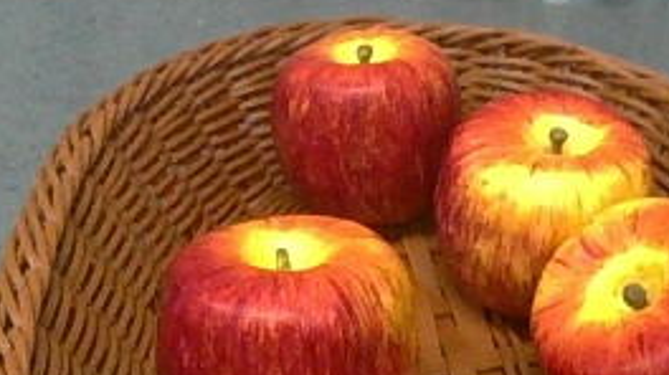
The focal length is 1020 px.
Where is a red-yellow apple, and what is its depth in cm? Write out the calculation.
Position in the image: (535, 163)
Endpoints: (449, 267), (605, 104)
Apparent span = √((605 − 449)² + (267 − 104)²) = 226 px
Real span ≈ 7.4 cm
Distance from the camera = focal length × real span ÷ apparent span = 1020 × 7.4 ÷ 226 = 33.4 cm
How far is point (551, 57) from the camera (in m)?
0.40
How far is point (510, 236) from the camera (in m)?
0.31
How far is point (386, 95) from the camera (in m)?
0.34
